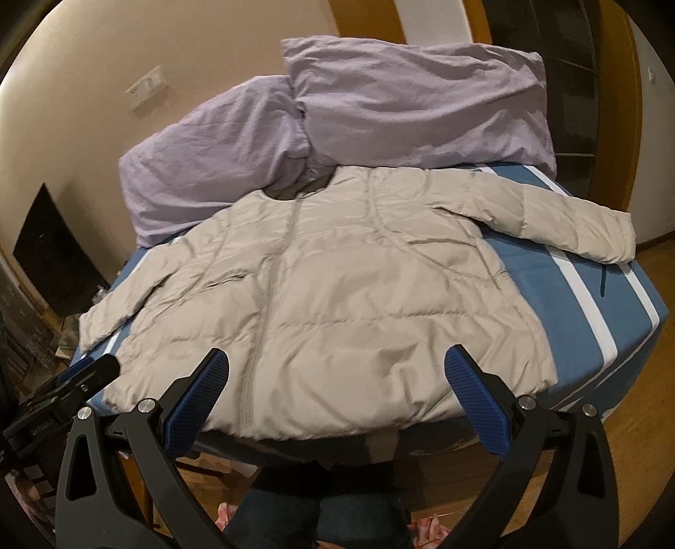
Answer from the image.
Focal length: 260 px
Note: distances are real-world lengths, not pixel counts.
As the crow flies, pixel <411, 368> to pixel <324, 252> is 17.2 centimeters.
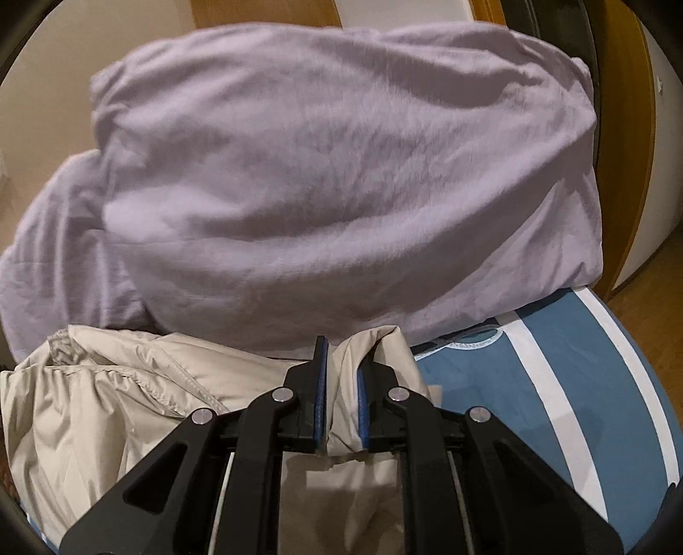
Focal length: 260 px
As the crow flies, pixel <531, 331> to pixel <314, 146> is 26.5 centimeters.
